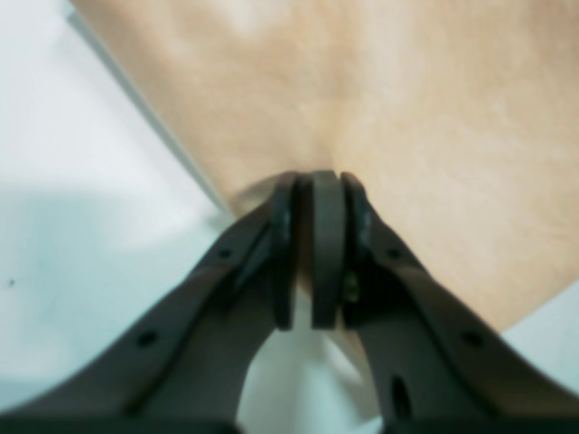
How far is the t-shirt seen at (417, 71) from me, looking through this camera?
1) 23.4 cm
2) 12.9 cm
2
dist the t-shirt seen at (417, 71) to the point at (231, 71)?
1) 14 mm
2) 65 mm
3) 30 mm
2
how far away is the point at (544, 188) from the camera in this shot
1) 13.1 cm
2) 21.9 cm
1
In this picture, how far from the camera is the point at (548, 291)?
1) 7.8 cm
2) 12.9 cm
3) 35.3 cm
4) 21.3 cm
2
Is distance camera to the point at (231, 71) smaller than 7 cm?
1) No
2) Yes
1
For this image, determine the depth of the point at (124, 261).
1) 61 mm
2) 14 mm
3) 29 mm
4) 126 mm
4
